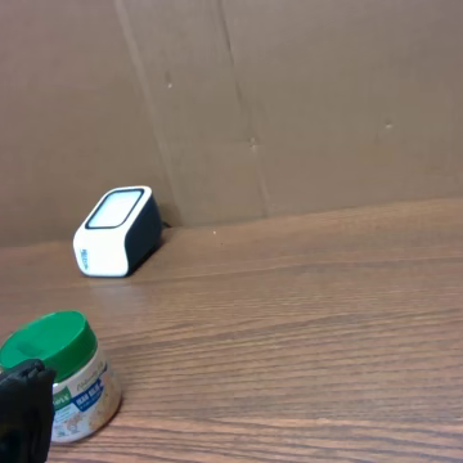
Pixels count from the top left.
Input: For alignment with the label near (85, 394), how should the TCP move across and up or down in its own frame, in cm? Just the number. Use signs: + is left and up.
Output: 14.4, -17.5
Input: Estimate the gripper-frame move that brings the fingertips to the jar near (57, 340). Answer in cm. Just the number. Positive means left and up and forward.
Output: 16.3, -13.5, 17.7
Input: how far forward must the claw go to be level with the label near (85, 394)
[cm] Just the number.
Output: 16.4
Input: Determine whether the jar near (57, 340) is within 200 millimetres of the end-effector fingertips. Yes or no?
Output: No
